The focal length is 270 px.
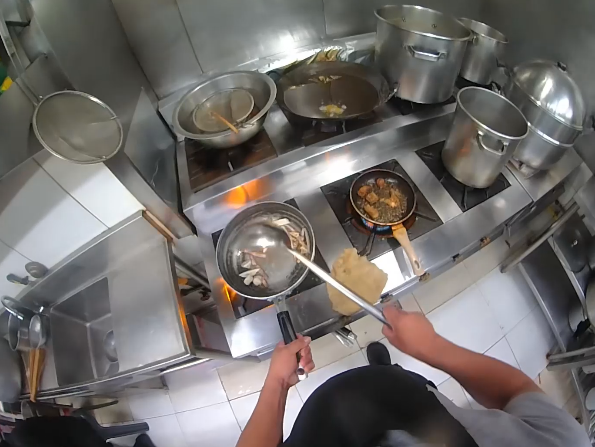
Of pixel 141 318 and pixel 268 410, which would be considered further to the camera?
pixel 141 318

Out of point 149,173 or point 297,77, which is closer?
point 149,173

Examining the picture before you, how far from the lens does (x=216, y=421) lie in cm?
119.0

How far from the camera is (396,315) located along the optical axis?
18.45 inches

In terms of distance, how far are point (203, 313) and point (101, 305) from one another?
68.0cm

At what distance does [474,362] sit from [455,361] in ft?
0.119

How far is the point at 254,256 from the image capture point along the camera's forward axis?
2.583 feet

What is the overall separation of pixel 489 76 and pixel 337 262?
3.739 ft

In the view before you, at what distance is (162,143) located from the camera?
2.797ft

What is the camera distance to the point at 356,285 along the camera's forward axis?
0.706 m

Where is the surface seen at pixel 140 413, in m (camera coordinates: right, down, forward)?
(-1.084, 1.247, 1.223)

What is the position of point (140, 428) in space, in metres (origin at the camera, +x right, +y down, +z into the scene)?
(-1.088, 1.343, 1.151)

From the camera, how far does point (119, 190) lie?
59.3 cm

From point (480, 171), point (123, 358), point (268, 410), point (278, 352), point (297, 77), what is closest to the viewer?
point (268, 410)

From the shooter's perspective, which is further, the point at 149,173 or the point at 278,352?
the point at 149,173

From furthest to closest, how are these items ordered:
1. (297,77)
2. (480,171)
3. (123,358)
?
(297,77) > (480,171) > (123,358)

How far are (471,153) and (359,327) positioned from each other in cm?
106.9

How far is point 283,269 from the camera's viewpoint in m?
0.759

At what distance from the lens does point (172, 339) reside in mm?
639

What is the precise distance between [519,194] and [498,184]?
0.277 metres

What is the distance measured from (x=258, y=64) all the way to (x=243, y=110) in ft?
0.883

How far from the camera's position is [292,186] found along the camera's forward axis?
1.010 meters

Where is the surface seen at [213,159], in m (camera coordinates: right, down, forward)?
(-0.311, -0.236, 0.933)
